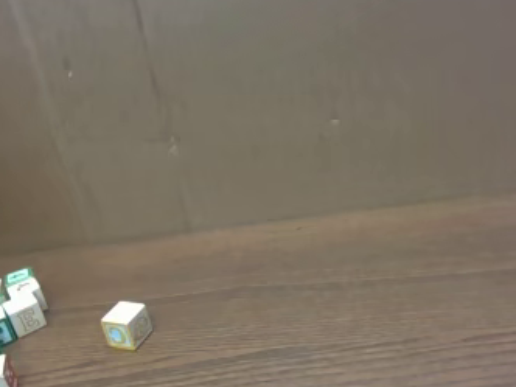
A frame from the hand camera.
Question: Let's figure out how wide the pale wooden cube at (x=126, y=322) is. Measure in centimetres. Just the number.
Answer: 4.6

